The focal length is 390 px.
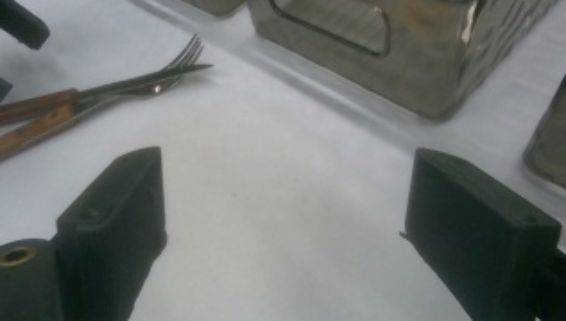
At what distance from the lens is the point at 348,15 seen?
10.48 inches

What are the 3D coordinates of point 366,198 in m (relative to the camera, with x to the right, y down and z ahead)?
(0.040, 0.018, 0.196)

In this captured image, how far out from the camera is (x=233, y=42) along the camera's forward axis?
0.281 metres

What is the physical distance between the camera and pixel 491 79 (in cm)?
22.1

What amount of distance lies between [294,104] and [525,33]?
134 millimetres

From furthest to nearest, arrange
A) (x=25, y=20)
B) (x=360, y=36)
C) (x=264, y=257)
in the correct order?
1. (x=25, y=20)
2. (x=360, y=36)
3. (x=264, y=257)

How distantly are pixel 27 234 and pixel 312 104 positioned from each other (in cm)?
18.6

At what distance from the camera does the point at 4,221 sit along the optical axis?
22.8 centimetres

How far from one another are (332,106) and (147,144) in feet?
0.384

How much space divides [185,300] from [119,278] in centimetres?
12.3

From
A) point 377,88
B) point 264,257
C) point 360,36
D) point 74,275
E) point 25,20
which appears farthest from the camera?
point 25,20

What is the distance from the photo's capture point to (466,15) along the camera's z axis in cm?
15.5

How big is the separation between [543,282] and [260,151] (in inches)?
6.47

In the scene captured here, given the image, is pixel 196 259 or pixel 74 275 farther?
pixel 196 259

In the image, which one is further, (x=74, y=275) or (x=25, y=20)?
(x=25, y=20)

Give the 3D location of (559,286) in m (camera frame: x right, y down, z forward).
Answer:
(0.045, 0.021, 0.069)

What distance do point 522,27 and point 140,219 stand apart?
0.223m

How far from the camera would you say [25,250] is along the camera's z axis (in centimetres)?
6.2

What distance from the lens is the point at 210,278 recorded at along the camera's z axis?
187 mm

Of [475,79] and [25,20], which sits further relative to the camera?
[25,20]

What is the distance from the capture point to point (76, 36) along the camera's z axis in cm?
32.9

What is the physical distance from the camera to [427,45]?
0.573 ft

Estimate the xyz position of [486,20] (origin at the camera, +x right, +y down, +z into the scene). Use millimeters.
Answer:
(85, -59, 168)
